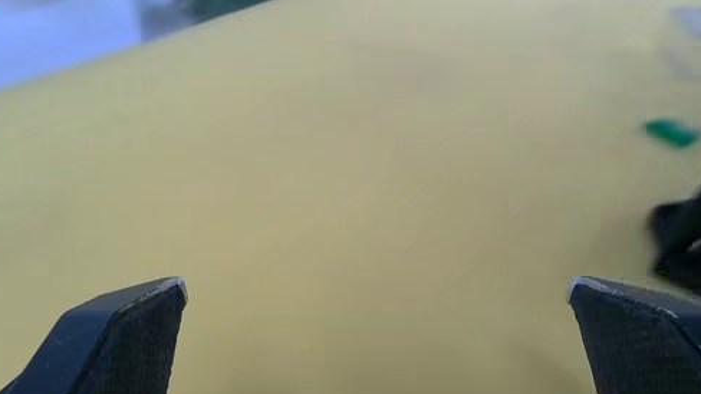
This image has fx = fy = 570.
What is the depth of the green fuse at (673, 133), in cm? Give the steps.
Physical size ≈ 2.1 cm
Edges: (647, 122), (694, 142)
Size in the image = √((694 − 647)² + (142 − 122)²) = 51 px
Depth = focal length × physical size ÷ size in the image = 570 × 2.1 ÷ 51 = 23.5 cm
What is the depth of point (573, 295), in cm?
9.7
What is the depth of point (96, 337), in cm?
7.0
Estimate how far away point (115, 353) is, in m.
0.071
